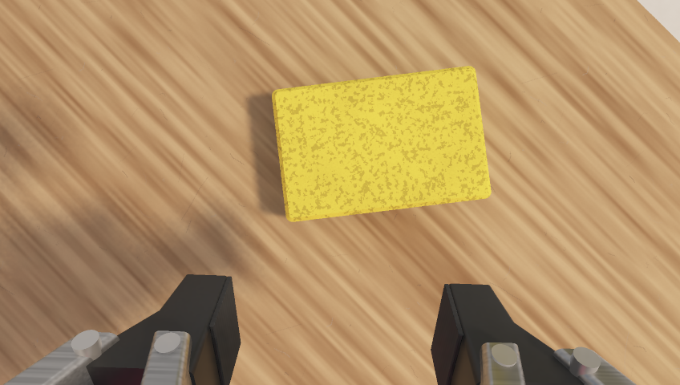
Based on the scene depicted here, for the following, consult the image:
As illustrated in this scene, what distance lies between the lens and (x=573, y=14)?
23.1 centimetres

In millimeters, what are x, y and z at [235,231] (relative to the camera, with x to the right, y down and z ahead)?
(-58, 22, 230)

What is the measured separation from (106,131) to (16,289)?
0.102m

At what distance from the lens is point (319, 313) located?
22.9 cm

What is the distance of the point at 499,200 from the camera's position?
22.9cm

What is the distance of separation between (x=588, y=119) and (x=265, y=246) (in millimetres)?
193

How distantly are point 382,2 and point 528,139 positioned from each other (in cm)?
11.2

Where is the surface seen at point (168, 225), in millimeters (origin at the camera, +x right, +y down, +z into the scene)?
(-96, 19, 231)

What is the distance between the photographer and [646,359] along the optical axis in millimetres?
227

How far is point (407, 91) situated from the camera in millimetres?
202

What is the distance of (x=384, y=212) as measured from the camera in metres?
0.230

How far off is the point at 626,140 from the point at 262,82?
20.6 cm

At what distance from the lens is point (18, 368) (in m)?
0.230

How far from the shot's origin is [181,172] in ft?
0.758

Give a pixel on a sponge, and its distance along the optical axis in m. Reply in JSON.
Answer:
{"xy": [381, 143], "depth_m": 0.201}
